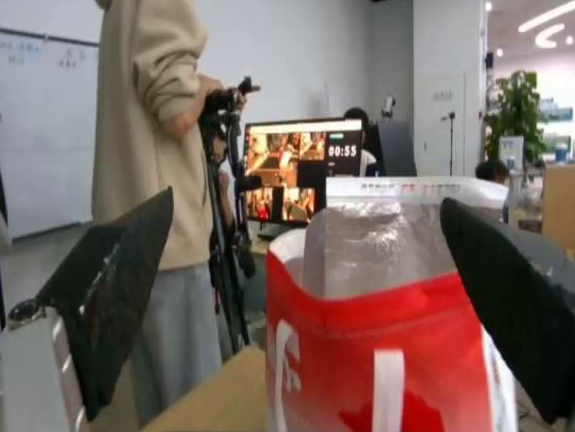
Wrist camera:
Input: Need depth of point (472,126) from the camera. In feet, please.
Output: The distance between the lens and point (472,126) is 18.1 feet.
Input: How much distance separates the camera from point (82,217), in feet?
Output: In camera coordinates, point (82,217) has a depth of 8.0 feet.
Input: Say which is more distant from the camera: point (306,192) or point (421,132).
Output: Between point (306,192) and point (421,132), the object deeper in the scene is point (421,132).
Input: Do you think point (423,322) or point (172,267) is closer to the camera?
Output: Of point (423,322) and point (172,267), the camera is closer to point (423,322).
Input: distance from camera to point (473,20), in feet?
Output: From where the picture was taken, point (473,20) is about 17.6 feet away.
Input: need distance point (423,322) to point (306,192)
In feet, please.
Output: The distance separating point (423,322) and point (306,192) is roughly 4.2 feet.
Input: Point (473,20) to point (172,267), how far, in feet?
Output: Between point (473,20) and point (172,267), the distance is 19.6 feet.
